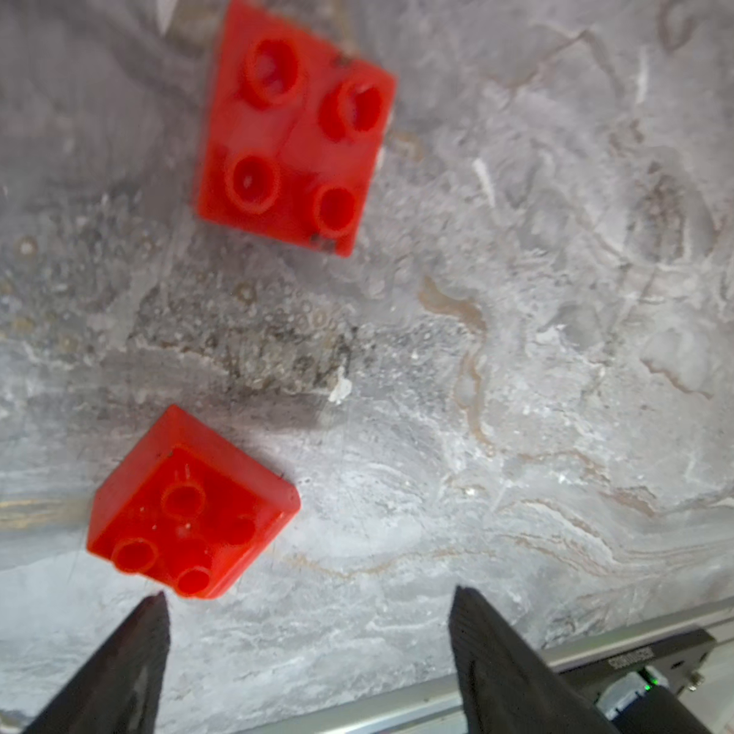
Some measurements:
Could you work out the full three-part move from my fingertips to the red lego brick at (192, 508)? Round it.
3 cm left, then 2 cm up, then 1 cm forward

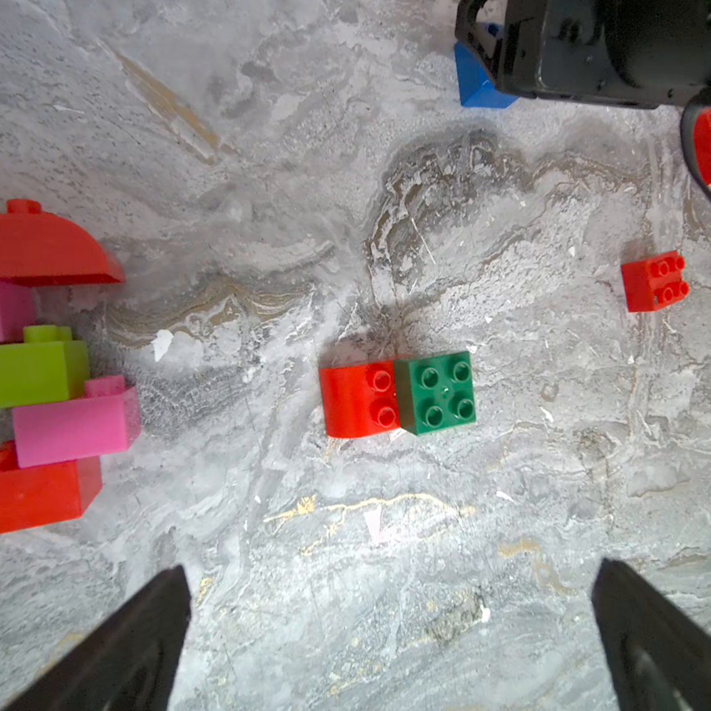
Could you work out the full three-part move from my fingertips to the lime brick at (29, 373)? Round it.
12 cm left, then 2 cm up, then 6 cm forward

